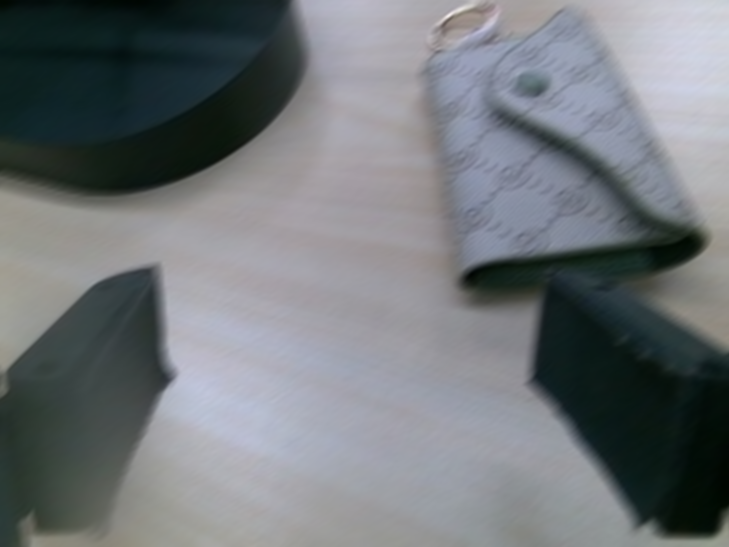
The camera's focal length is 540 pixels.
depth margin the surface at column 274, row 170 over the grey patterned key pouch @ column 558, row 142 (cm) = 4.4
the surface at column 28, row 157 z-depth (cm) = 21.8
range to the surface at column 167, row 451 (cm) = 15.8
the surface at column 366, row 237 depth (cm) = 19.3
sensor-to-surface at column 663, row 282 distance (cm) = 17.1
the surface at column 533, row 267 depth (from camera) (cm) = 16.9
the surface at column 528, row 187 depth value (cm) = 16.9
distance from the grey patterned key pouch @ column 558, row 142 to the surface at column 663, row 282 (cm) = 5.2
